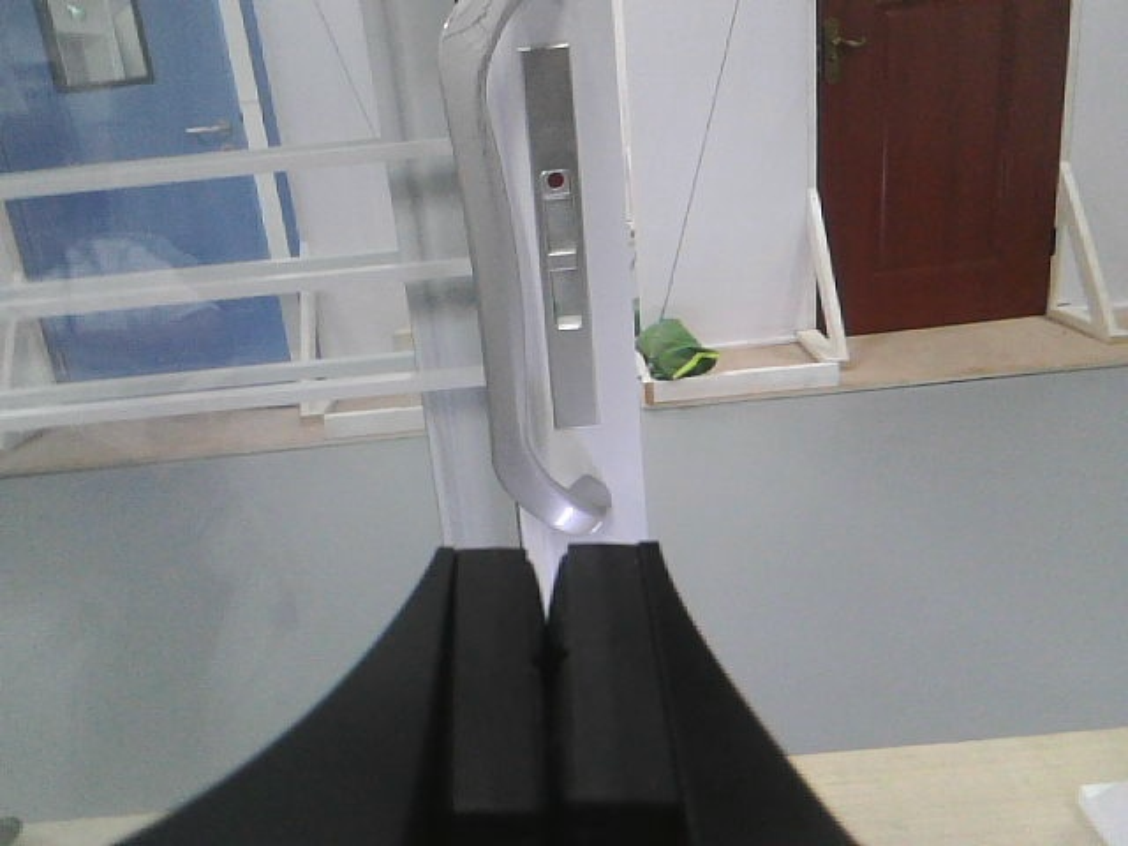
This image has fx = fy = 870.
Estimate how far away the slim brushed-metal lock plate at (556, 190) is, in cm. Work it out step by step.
Actual span ≈ 22.1 cm
Edge pixels: (545, 47), (575, 427)
Span in pixels = √((575 - 545)² + (427 - 47)²) = 381 px
Depth = focal length × actual span / span in pixels = 870 × 22.1 / 381 = 50.5 cm
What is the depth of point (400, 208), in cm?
49.8
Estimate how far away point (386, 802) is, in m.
0.07
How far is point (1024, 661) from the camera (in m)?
1.51
